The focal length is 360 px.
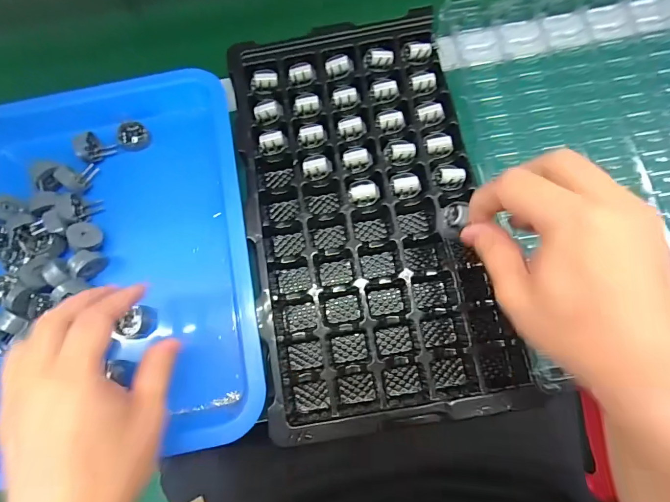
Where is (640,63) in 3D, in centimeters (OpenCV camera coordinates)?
(29.3, -18.0, 34.7)

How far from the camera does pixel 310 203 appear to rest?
1.124 ft

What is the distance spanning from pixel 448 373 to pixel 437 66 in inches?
10.99

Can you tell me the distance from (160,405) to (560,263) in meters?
0.253

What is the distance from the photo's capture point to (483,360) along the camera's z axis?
303 mm

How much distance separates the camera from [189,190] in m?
0.382

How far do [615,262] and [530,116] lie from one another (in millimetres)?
227

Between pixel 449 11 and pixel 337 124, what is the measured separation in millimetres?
167

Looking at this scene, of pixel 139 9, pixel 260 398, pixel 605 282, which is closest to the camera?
pixel 605 282

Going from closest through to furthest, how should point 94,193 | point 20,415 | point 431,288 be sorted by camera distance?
point 20,415 < point 431,288 < point 94,193

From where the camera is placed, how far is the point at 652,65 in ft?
1.142

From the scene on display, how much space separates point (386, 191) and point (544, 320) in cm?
16.5

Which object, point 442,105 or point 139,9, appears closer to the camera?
point 442,105

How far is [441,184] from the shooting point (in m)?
0.320

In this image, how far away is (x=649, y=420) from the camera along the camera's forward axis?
176 millimetres

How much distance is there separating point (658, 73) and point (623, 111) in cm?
5.6

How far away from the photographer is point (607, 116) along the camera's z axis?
13.27 inches

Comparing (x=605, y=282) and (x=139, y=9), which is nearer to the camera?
(x=605, y=282)

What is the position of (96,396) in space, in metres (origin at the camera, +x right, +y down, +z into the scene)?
(-0.133, 0.081, 0.202)

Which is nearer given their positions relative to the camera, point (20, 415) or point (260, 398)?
point (20, 415)

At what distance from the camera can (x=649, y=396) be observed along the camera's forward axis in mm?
170

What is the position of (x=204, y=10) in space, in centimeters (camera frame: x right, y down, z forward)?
(-41.8, -77.5, 116.5)

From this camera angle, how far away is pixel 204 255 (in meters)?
0.383
